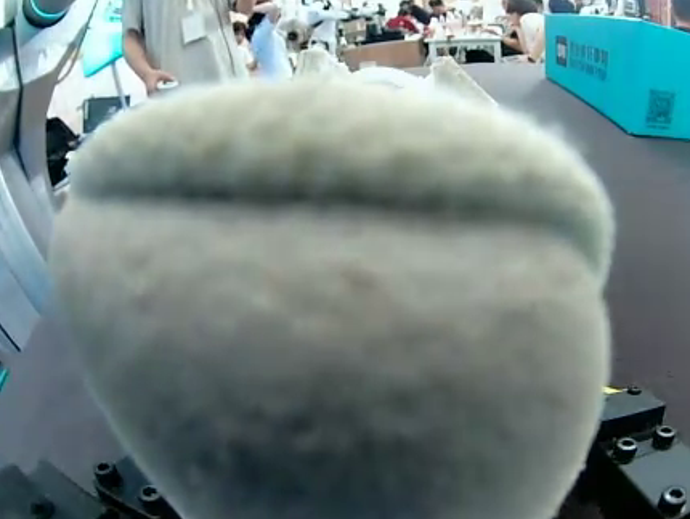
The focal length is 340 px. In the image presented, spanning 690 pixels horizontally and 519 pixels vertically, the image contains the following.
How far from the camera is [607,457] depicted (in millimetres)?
48

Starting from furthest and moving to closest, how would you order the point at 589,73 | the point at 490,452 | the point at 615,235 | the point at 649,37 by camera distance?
1. the point at 589,73
2. the point at 649,37
3. the point at 615,235
4. the point at 490,452

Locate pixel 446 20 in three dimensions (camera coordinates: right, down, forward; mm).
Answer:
(701, -1888, 2083)

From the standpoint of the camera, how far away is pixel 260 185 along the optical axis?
1.62 inches

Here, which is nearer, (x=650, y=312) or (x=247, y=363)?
(x=247, y=363)

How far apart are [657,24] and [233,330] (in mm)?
426

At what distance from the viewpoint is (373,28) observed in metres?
2.311

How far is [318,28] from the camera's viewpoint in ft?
8.450

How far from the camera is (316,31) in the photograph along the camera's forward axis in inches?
102.56

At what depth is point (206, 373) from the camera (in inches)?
1.44

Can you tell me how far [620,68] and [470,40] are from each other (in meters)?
2.278

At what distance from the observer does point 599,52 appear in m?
0.283

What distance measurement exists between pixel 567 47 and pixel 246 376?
23.89 inches

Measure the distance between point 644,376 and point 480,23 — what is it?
2.839m

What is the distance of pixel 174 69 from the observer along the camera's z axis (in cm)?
91.9

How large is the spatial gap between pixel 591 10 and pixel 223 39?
4.834 metres

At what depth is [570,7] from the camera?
2904 millimetres

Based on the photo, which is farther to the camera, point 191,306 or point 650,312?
point 650,312

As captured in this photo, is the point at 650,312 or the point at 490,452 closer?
the point at 490,452

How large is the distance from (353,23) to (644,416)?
324.9cm

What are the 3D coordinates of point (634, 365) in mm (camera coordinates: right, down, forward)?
(119, 47, 98)

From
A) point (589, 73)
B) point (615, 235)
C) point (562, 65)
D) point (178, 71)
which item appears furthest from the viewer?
point (178, 71)

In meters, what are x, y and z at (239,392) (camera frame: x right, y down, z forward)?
(-0.013, 0.015, 0.036)
